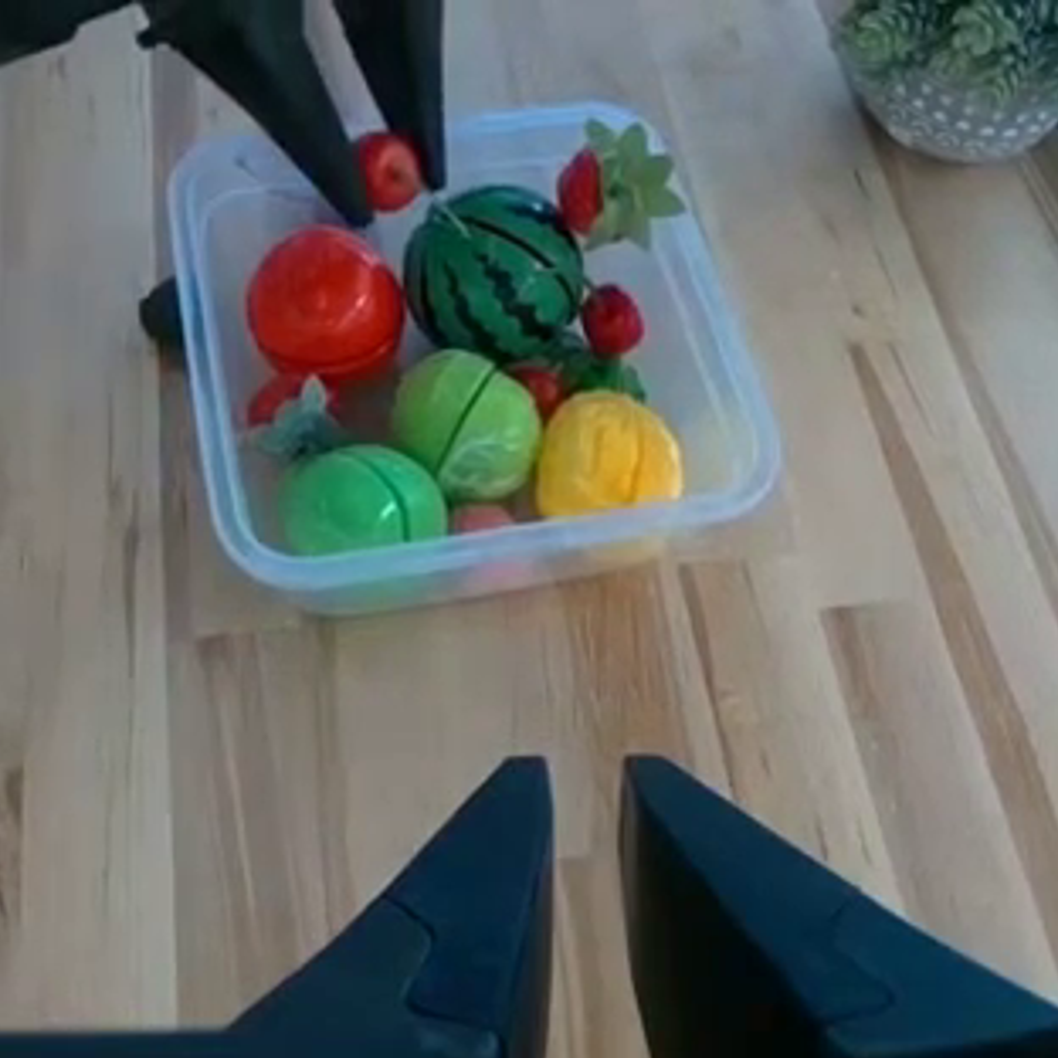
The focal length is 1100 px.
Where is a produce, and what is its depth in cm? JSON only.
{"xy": [605, 469], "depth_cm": 37.1}
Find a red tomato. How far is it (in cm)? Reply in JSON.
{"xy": [327, 306], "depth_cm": 40.5}
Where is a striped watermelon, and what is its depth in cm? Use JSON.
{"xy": [493, 272], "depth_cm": 37.9}
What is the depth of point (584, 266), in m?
0.40
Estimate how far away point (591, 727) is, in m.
0.38
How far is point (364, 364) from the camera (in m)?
0.42
